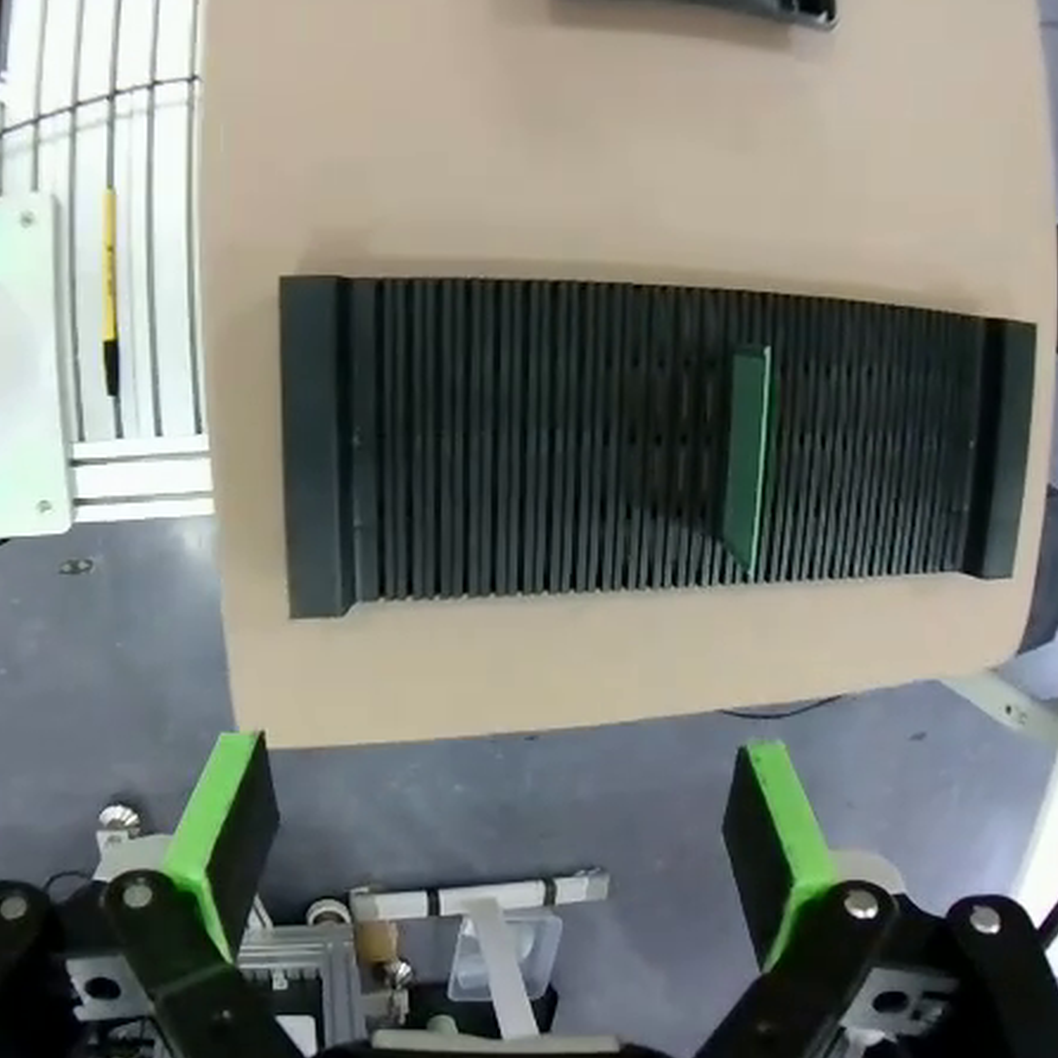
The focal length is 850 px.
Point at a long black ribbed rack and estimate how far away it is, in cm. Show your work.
Position in the image: (499, 437)
Edge pixels: (657, 288), (657, 587)
Span in the image = 587 - 288 = 299 px
Physical span ≈ 17.4 cm
Distance = focal length × physical span / span in the image = 850 × 17.4 / 299 = 49.5 cm
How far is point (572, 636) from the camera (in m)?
0.518
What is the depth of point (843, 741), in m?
1.667
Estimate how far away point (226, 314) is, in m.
0.442
